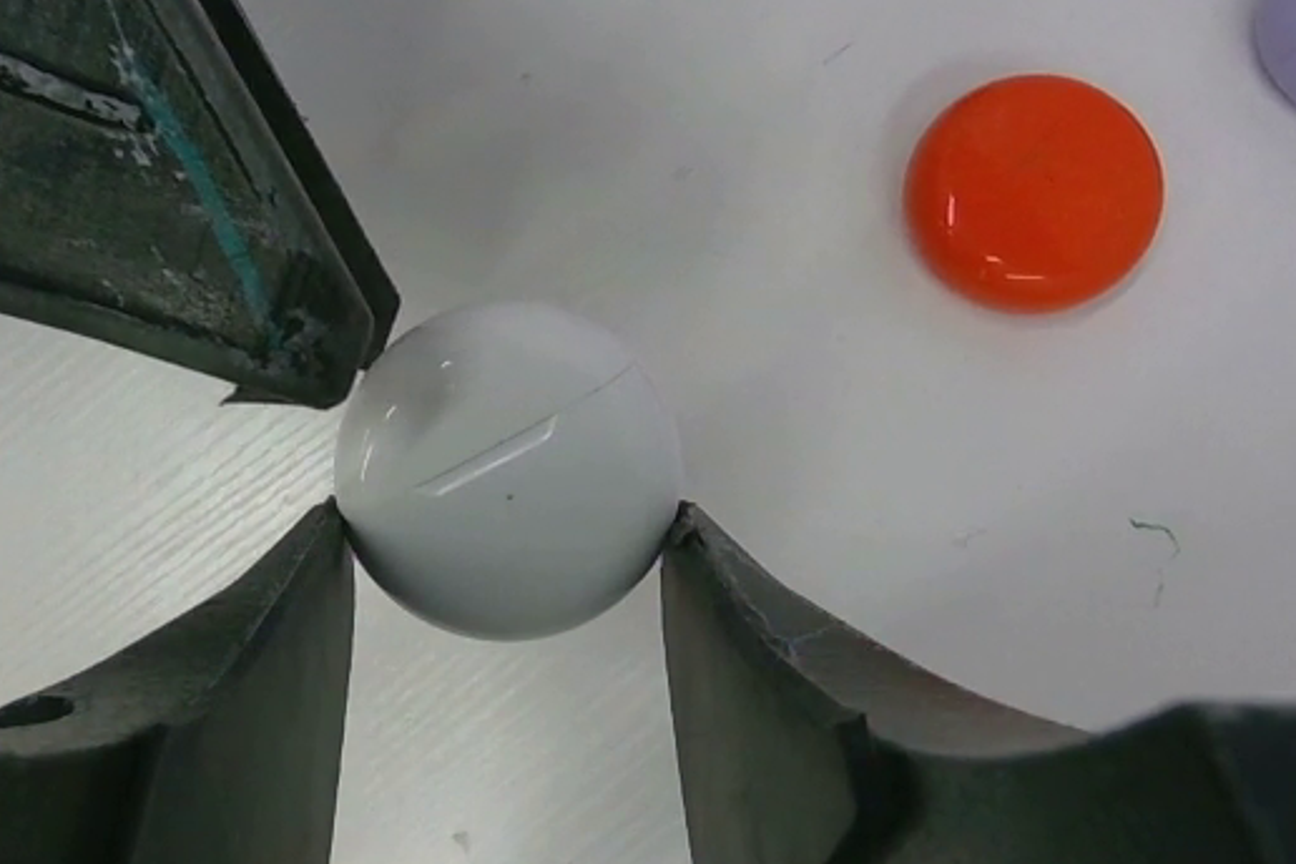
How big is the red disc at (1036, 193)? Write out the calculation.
Actual size ≈ 4.8 cm
Opposite edges: (905, 193), (1161, 193)
Size in the image = 1161 - 905 = 256 px
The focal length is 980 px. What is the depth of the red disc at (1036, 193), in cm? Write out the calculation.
Distance from the camera = focal length × actual size / size in the image = 980 × 4.8 / 256 = 18.4 cm
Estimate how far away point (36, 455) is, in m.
0.23
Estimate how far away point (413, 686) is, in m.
0.21
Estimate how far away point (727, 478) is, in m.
0.21
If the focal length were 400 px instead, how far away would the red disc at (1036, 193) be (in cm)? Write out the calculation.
Distance from the camera = focal length × actual size / size in the image = 400 × 4.8 / 256 = 7.5 cm
